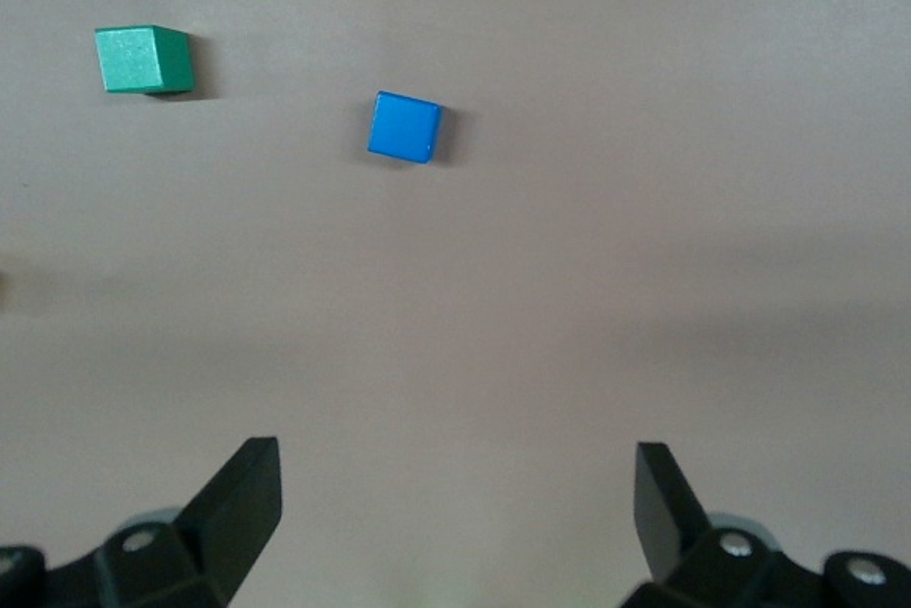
### If the end effector should aim straight at the blue cube @ column 405, row 128, what in-plane move is needed? Roughly is fine.
Left 7 centimetres, up 11 centimetres

### How far does the hand have to reach forward to get level with the blue cube @ column 405, row 128? Roughly is fine.
~34 centimetres

